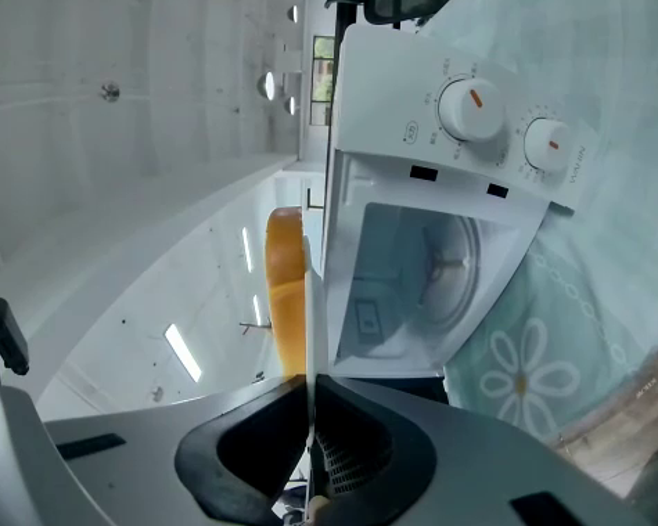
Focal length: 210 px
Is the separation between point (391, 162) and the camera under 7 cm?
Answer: no
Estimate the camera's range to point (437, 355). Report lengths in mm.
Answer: 313 mm
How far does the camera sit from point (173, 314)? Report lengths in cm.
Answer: 286.7 cm
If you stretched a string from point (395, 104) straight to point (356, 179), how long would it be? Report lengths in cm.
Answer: 6.3 cm
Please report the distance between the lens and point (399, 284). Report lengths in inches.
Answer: 19.8 in
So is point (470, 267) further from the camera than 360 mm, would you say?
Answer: no
